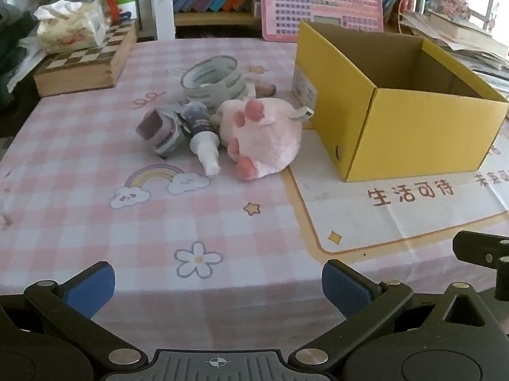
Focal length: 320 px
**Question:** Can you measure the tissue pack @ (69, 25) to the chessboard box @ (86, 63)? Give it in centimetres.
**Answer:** approx. 9.9cm

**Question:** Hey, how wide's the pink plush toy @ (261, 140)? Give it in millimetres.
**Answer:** approx. 93mm

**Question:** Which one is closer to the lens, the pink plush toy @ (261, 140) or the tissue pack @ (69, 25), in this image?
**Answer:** the pink plush toy

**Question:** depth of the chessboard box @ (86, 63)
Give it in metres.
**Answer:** approx. 0.474m

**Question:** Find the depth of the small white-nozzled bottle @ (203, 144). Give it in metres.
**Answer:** approx. 0.345m

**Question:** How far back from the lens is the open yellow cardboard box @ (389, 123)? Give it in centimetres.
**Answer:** approx. 28.5cm

